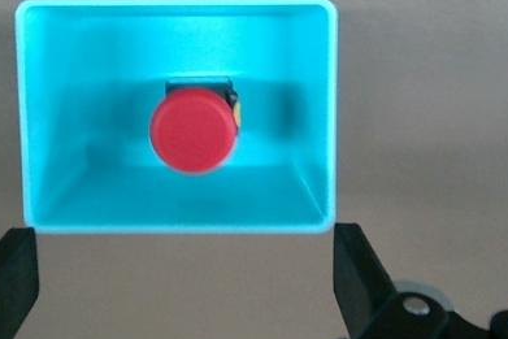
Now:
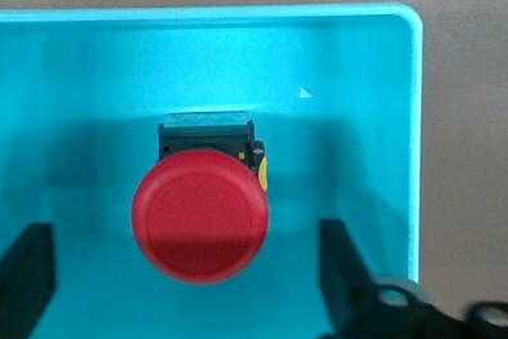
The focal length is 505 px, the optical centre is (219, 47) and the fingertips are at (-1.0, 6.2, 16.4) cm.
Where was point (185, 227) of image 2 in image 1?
[184, 137]
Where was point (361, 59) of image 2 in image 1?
[307, 37]
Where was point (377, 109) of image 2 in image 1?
[314, 73]
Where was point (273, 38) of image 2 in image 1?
[247, 24]
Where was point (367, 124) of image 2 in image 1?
[308, 84]
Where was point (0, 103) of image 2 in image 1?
[59, 63]
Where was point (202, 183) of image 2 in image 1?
[194, 110]
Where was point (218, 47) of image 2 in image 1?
[208, 30]
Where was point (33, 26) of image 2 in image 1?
[77, 12]
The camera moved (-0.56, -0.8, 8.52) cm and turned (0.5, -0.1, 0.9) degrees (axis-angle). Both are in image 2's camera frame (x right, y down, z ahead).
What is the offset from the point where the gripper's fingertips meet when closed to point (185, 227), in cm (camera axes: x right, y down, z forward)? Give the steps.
Same point in image 1: (184, 137)
Lens distortion: small
Corrected for the turn = (184, 137) rotated by (-0.5, 0.1, -0.9) degrees = (186, 142)
Parallax in y = 142 − 227 = -85 px
Pixels from centre = 142 − 47 = 95 px
Depth = (focal length × move down − pixels from centre × move ahead) / parallax = (505 × (-0.8) − 95 × 8.52) / (-85) = (-404 − 809.4) / (-85) = -1213.4 / (-85) = 14.3 cm
Right of the camera = (x − centre x) × depth / focal length = (185 − 219) × 14.3 / 505 = -1.0 cm
Down from the camera = (y − centre y) × depth / focal length = (227 − 47) × 14.3 / 505 = 5.1 cm
From the fingertips = (right, down, depth) − fingertips = (-1.0, 5.1, 14.3) − (-1.0, 6.2, 16.4) = (0.0, -1.1, -2.1) cm
Between the fingers? maybe
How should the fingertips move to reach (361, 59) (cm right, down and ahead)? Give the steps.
Same point in image 1: (307, 37)
Lens distortion: small
Corrected for the turn = (307, 37) rotated by (-0.5, 0.1, -0.9) degrees = (308, 40)
Parallax in x = 308 − 361 = -53 px
Pixels from centre = 308 − 219 = 89 px
Depth = (focal length × move right − pixels from centre × move ahead) / parallax = (505 × (-0.56) − 89 × 8.52) / (-53) = (-282.8 − 758.28) / (-53) = -1041.08 / (-53) = 19.6 cm
Right of the camera = (x − centre x) × depth / focal length = (361 − 219) × 19.6 / 505 = 5.5 cm
Down from the camera = (y − centre y) × depth / focal length = (59 − 47) × 19.6 / 505 = 0.5 cm
From the fingertips = (right, down, depth) − fingertips = (5.5, 0.5, 19.6) − (-1.0, 6.2, 16.4) = (6.5, -5.7, 3.2) cm
Between the fingers? no
